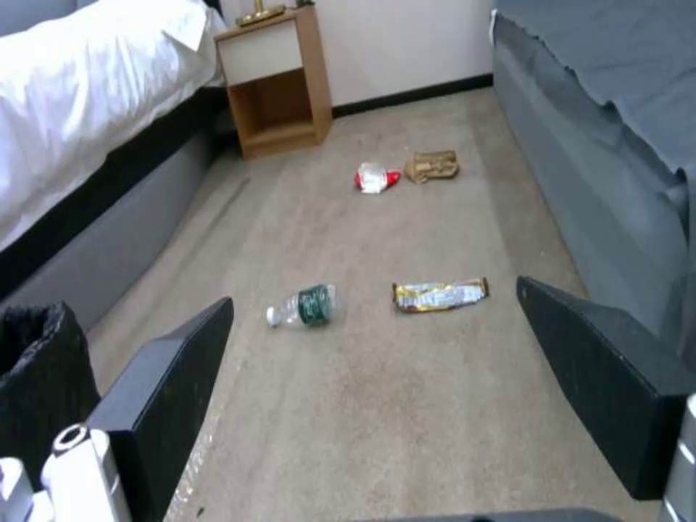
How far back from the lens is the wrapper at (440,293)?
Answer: The camera depth at the wrapper at (440,293) is 77.6 centimetres.
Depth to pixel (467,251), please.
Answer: Pixel (467,251) lies at roughly 87.6 centimetres from the camera.
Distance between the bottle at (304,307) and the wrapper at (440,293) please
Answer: The distance from the bottle at (304,307) to the wrapper at (440,293) is 29.6 centimetres.
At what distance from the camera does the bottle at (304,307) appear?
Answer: Measured from the camera, the bottle at (304,307) is 77.6 centimetres away.
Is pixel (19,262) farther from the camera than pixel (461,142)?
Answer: No
